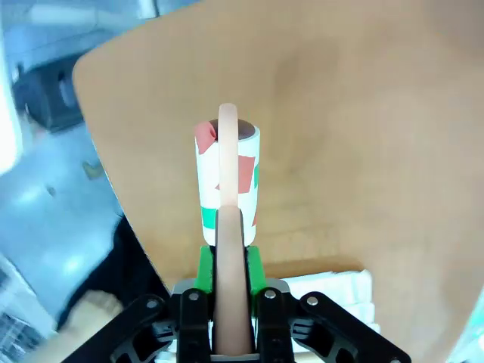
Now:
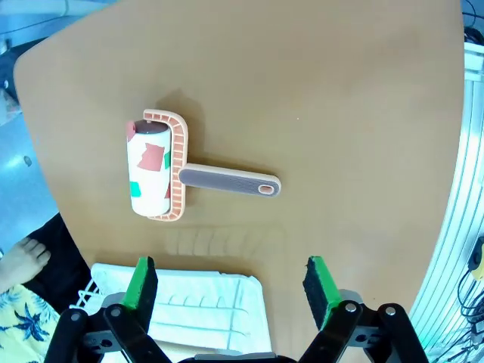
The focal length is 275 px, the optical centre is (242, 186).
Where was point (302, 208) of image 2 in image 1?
[416, 193]
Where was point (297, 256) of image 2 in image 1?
[406, 242]
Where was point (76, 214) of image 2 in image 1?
[160, 233]
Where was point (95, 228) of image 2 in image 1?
[184, 246]
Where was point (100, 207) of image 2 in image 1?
[195, 222]
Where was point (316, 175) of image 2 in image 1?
[428, 160]
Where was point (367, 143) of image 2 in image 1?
[466, 126]
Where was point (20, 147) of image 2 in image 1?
[43, 176]
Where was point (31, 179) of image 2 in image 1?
[57, 208]
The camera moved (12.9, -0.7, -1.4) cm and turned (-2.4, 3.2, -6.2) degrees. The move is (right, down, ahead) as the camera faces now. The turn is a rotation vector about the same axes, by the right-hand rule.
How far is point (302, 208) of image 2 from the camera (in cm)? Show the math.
Match in image 1: (416, 193)
Lens distortion: too large to triangulate
Estimated depth ≈ 32.8 cm
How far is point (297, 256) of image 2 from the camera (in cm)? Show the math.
Match in image 1: (406, 242)
Lens distortion: too large to triangulate
Estimated depth ≈ 36.8 cm
